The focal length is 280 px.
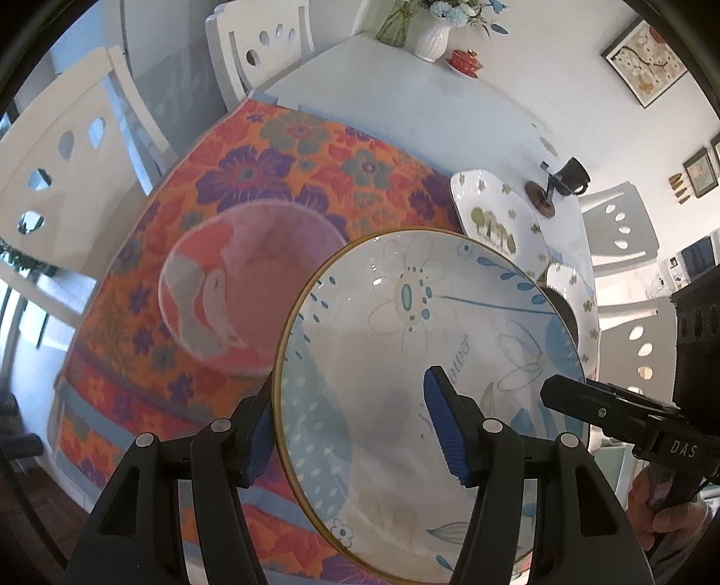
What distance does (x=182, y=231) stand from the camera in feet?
0.77

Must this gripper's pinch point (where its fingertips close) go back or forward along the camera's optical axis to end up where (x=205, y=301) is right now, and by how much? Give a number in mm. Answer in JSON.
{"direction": "forward", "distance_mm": 68}

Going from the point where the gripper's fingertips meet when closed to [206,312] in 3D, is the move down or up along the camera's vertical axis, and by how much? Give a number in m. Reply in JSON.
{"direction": "up", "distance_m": 0.025}

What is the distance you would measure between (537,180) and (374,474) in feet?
2.16

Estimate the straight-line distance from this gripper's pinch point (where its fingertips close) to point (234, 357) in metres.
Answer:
0.10

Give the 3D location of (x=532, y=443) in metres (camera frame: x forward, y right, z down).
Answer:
(0.066, 0.055, 0.045)

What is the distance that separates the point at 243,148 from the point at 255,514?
39.3 cm

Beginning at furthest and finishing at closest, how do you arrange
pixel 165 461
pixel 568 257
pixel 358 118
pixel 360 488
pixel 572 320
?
pixel 568 257
pixel 358 118
pixel 572 320
pixel 360 488
pixel 165 461

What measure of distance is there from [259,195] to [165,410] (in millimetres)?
235

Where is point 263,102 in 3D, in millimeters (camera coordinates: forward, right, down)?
(320, -141, -295)

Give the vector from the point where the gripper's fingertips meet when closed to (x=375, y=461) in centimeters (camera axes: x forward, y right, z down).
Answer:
(-1.6, 0.9, 4.1)

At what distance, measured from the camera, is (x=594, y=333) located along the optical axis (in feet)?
1.16

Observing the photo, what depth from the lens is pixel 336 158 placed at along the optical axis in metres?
0.32

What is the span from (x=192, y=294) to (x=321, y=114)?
1.078ft

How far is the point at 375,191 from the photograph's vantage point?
316 millimetres

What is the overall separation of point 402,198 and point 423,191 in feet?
0.14

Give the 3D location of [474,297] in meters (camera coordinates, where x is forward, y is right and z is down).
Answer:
(0.154, 0.069, -0.002)

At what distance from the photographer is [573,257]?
17.06 inches

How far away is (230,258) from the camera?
222mm

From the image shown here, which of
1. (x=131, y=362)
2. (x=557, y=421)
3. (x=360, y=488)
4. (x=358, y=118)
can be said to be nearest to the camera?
(x=360, y=488)

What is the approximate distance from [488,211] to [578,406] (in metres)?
0.32

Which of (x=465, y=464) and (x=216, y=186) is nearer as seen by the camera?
(x=465, y=464)

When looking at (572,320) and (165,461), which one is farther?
(572,320)

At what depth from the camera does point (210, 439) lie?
0.214 feet

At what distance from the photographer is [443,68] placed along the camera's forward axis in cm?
58.2

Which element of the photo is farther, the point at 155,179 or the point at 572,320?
the point at 155,179

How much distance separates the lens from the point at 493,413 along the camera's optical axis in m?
0.14
